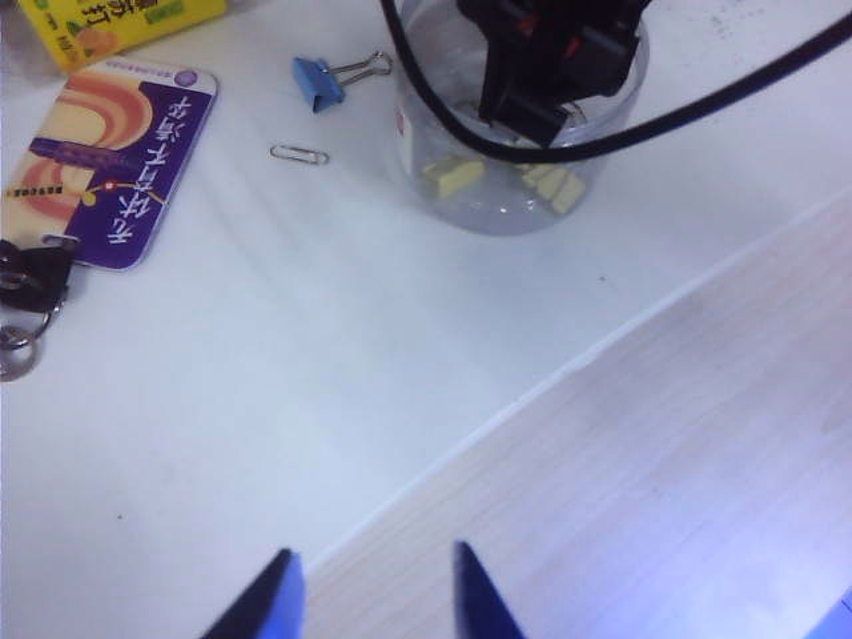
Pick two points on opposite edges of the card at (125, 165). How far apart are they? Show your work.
Actual size ≈ 6.9 cm
Edges: (42, 128), (173, 187)
Size in the image = √((173 − 42)² + (187 − 128)²) = 144 px
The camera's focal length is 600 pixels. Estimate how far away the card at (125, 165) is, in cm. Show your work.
Distance = focal length × actual size / size in the image = 600 × 6.9 / 144 = 28.8 cm
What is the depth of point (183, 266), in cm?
26.1
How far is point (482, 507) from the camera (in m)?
0.288
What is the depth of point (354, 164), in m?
0.286
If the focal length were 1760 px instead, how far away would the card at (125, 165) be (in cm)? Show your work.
Distance = focal length × actual size / size in the image = 1760 × 6.9 / 144 = 84.3 cm
